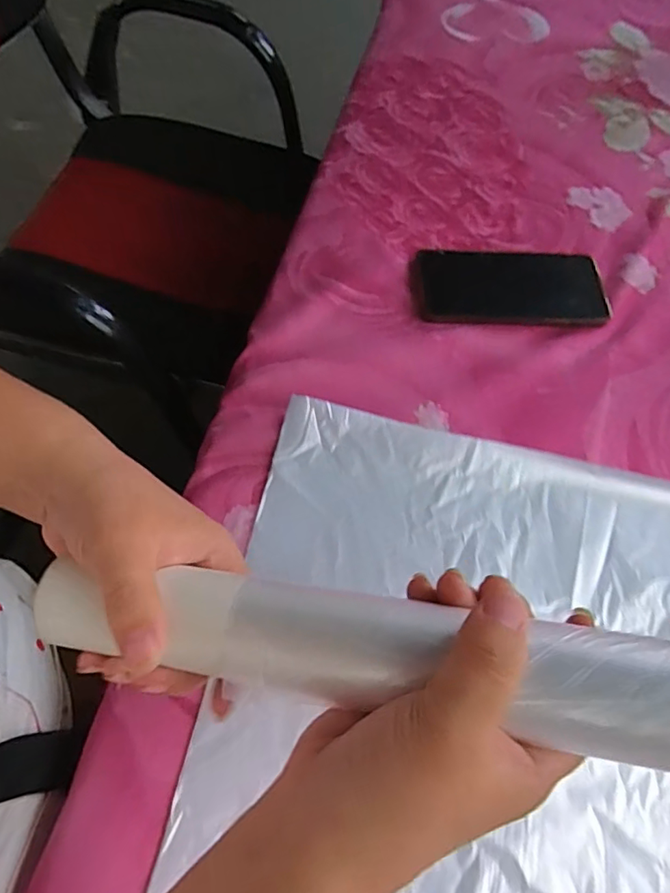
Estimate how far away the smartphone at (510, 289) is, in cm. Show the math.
Opposite edges: (409, 286), (604, 291)
Physical size across the line of sight: about 16.9 cm
Size in pixels = sqrt((604 - 409)^2 + (291 - 286)^2) = 195 px
Focal length: about 540 px
Depth = focal length * physical size / size in pixels = 540 * 16.9 / 195 = 46.8 cm
